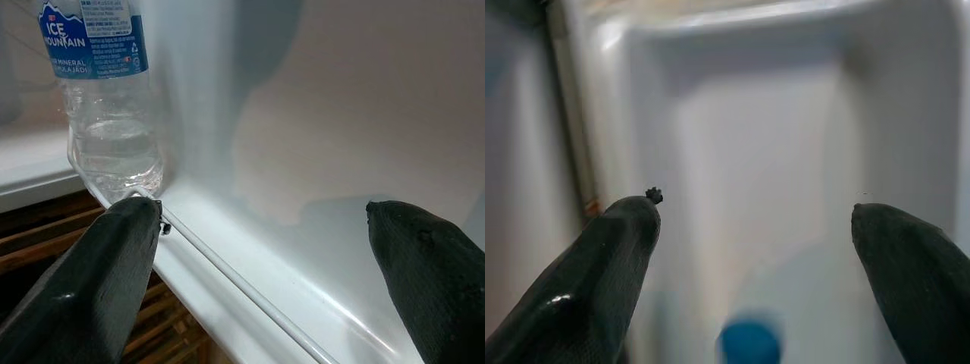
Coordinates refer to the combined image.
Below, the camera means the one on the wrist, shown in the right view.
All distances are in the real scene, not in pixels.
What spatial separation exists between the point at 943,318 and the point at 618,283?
68 millimetres

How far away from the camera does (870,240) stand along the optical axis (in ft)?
0.290

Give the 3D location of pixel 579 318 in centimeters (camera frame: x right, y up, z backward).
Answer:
(-2.8, -2.6, -5.8)

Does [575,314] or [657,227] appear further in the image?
[657,227]

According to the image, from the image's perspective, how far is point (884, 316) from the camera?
3.08 inches

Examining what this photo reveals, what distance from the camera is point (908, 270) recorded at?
0.238ft

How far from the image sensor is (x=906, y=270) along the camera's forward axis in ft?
0.239

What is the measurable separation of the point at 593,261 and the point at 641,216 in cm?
2.1

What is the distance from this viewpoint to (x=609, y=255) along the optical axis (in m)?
0.065

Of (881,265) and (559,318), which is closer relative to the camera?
(559,318)

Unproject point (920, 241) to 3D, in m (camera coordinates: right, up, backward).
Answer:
(0.044, -0.014, -0.071)

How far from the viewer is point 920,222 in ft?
0.252

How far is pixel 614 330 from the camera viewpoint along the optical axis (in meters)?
0.067

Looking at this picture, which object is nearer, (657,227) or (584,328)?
(584,328)

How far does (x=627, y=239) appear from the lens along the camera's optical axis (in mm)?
73

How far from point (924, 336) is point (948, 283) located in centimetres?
1.4
